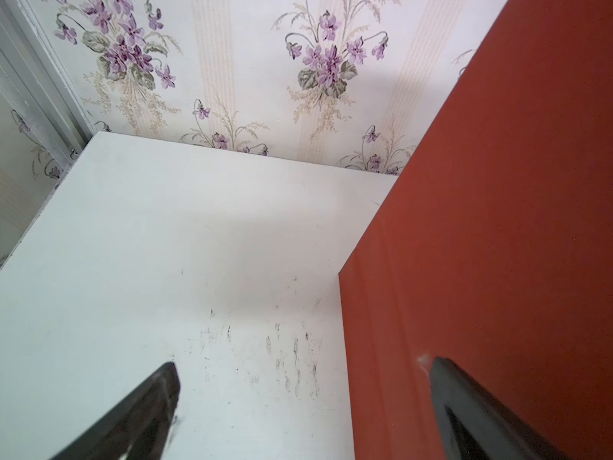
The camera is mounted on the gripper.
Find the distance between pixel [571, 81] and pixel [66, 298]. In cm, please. around 35.1 cm
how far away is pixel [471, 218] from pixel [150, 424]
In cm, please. around 13.5 cm
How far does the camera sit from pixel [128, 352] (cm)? around 22.1 cm
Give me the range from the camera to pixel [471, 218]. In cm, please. around 10.8 cm
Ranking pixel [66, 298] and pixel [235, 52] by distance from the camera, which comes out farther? pixel [235, 52]
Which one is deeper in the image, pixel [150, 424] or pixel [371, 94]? pixel [371, 94]
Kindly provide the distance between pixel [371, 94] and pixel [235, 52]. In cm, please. around 16.9 cm
